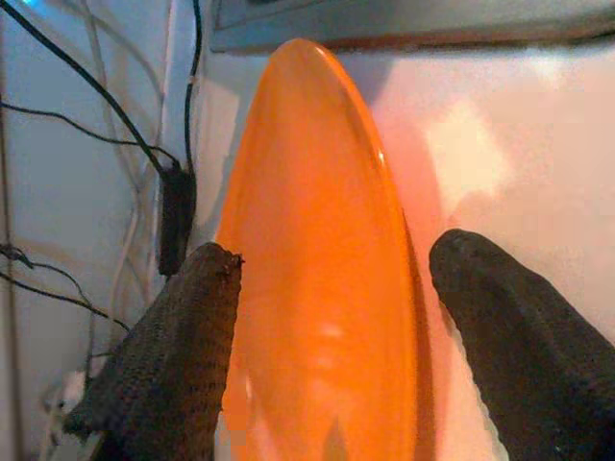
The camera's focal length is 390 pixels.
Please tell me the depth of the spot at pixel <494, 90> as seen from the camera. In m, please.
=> 0.097 metres
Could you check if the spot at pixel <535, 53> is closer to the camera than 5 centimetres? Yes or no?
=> no
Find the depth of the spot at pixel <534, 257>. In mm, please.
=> 87 millimetres
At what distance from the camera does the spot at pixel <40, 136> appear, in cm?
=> 41.4 centimetres
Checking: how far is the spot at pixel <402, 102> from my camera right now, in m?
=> 0.126 metres
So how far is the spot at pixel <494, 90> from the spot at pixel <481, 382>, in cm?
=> 7.1 centimetres
